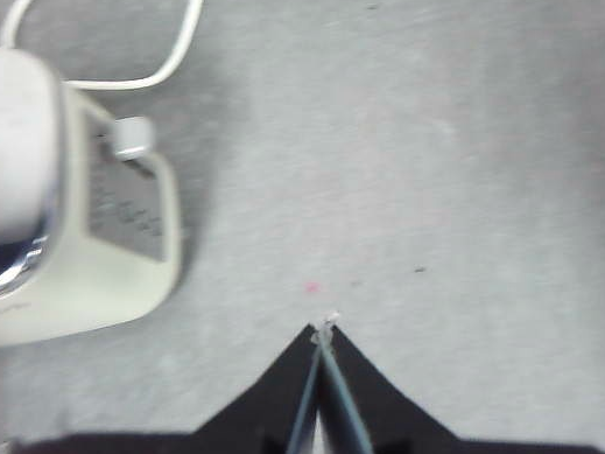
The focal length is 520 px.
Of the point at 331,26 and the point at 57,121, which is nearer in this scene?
the point at 57,121

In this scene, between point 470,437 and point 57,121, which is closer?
point 57,121

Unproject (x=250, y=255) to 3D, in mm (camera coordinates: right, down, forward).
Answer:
(-44, 24, 449)

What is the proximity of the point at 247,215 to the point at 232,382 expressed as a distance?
0.139 meters

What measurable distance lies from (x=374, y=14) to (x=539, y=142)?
18.8cm

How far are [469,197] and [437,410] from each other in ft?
0.555

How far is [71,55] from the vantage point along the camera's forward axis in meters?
0.533

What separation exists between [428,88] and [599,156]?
150 millimetres

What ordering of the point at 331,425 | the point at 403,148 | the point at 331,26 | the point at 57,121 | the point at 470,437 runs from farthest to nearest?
1. the point at 331,26
2. the point at 403,148
3. the point at 470,437
4. the point at 57,121
5. the point at 331,425

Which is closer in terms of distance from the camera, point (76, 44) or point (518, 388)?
point (518, 388)

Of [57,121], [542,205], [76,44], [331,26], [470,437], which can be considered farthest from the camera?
[76,44]

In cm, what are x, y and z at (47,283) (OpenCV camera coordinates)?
(-14.0, 3.1, 29.8)

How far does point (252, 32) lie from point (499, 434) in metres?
0.406

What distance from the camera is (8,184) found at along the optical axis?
0.959 ft

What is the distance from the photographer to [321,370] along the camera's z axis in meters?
0.110

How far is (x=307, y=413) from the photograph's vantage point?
3.87 inches

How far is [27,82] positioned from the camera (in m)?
0.308

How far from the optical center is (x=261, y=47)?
0.495m

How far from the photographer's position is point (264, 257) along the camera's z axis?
0.446 meters

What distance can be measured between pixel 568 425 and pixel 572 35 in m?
0.317

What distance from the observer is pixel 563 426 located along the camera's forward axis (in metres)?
0.373

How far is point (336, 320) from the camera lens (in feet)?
1.384

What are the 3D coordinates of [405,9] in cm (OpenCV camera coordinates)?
(9.3, -19.7, 47.7)
